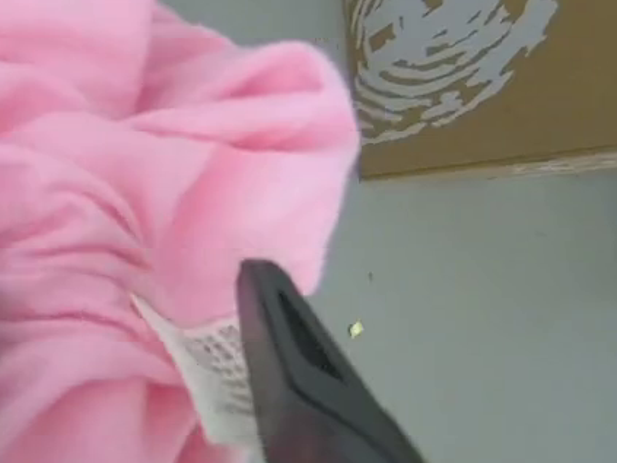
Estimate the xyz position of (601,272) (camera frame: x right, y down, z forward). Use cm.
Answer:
(28.1, 3.9, 82.5)

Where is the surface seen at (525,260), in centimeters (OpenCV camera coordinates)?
(19.4, 2.6, 75.4)

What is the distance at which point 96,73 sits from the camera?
0.115 metres

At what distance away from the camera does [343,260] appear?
0.617 meters

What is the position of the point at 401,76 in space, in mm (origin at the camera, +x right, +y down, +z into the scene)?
(72, -125, 618)

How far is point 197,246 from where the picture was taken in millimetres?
120

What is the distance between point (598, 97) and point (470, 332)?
26.1cm

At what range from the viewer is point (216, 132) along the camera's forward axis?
0.121m

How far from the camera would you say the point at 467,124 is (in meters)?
0.576

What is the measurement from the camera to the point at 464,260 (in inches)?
27.68

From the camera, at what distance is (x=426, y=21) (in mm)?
602

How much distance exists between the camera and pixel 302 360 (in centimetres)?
8.9

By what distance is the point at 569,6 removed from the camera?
1.715 feet
